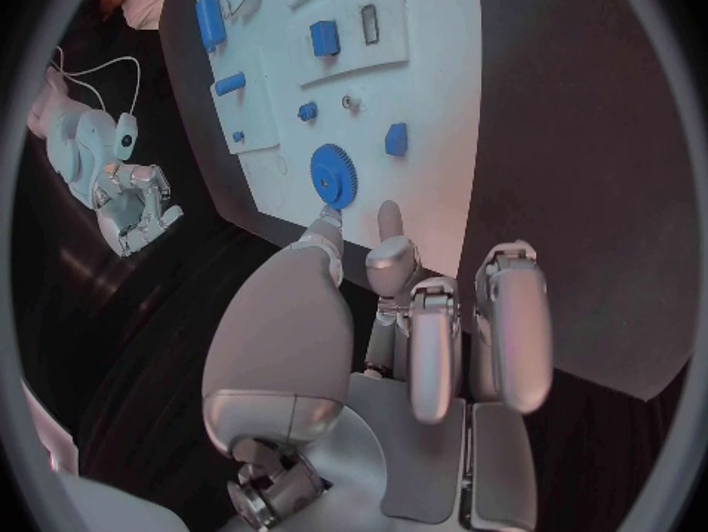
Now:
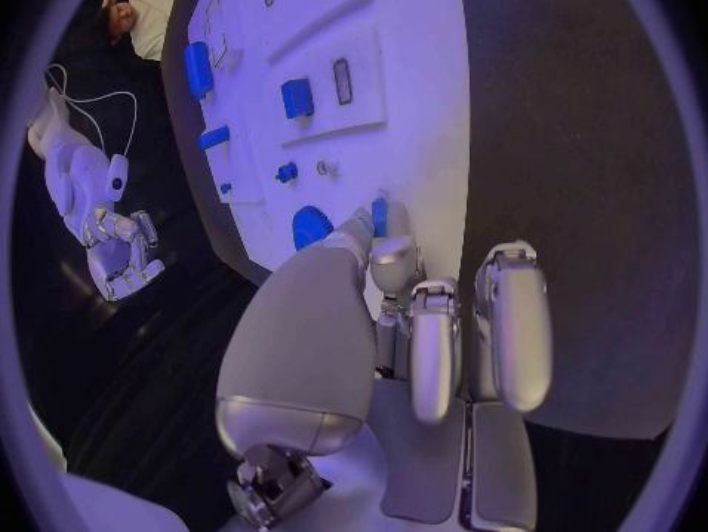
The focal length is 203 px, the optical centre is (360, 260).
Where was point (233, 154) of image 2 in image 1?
[247, 101]
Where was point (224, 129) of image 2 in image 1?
[239, 75]
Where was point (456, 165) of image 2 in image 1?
[471, 101]
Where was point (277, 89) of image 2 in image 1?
[303, 31]
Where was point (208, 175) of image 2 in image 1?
[215, 128]
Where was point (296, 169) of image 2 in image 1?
[317, 108]
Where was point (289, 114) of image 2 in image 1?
[317, 52]
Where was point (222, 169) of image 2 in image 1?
[234, 118]
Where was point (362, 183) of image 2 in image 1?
[383, 117]
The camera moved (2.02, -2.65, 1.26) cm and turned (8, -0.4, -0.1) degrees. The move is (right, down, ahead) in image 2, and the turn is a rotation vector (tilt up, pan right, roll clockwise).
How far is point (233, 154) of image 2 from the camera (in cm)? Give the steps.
Same point in image 1: (247, 101)
Lens distortion: too large to triangulate
Depth ≈ 22.3 cm
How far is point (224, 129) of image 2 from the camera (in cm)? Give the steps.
Same point in image 1: (239, 75)
Lens distortion: too large to triangulate
Depth ≈ 19.9 cm
